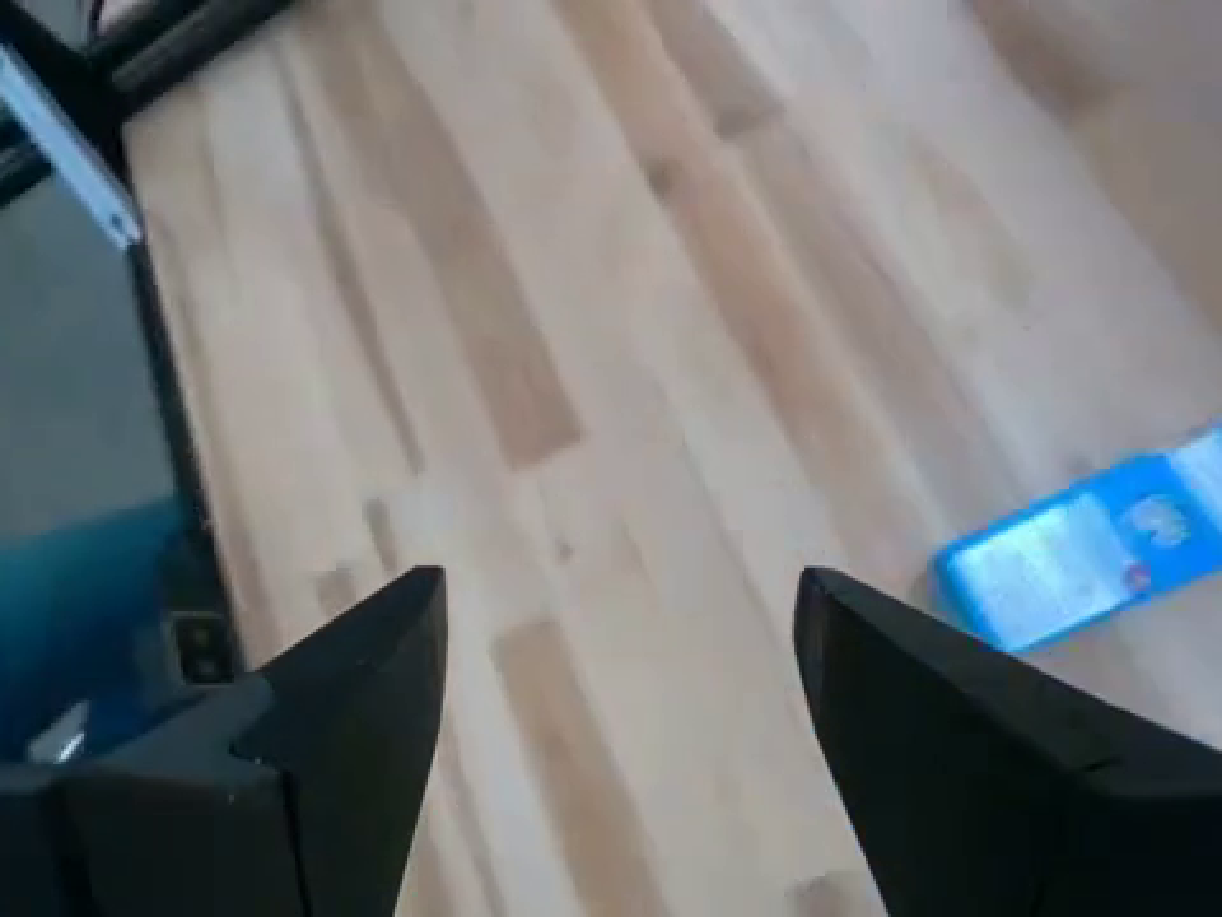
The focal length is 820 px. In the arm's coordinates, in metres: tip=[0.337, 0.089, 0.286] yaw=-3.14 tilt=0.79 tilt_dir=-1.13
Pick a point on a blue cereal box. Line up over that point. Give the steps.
Blue cereal box: at (1154, 523)
Spot straight below the gripper: (829, 708)
Error right in the picture: about 0.117 m
Error up in the picture: about 0.055 m
Picture right, in the arm's axes = (cos(yaw), sin(yaw)) = (cos(-3.14), sin(-3.14)) = (-1.000, -0.002)
Picture up, in the arm's axes = (-sin(yaw), cos(yaw)) = (0.002, -1.000)
Move = error right * picture right + error up * picture up = 0.117 * (-1.000, -0.002) + 0.055 * (0.002, -1.000) = (-0.117, -0.055) m
Goal = tip + move = (0.337, 0.089) + (-0.117, -0.055) = (0.220, 0.034) m
Length of the move = sqrt((-0.117)^2 + (-0.055)^2) = 0.129 m
Already lined up (within 0.02 m)? 0.129 >= 0.02, so no
